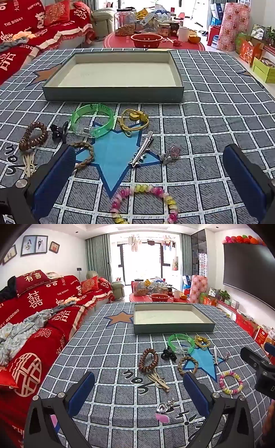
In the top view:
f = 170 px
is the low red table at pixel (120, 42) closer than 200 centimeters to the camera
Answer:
yes
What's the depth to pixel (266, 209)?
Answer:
5.0 centimeters
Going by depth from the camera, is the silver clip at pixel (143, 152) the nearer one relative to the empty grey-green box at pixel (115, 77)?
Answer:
yes
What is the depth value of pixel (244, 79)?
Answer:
41.0 centimeters
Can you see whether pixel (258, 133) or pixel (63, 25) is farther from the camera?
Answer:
pixel (63, 25)
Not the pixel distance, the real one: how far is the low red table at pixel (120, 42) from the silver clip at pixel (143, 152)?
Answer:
101.2 centimeters
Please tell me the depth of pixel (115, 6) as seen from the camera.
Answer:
410.9 centimeters
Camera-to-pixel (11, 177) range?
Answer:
19.2 centimeters
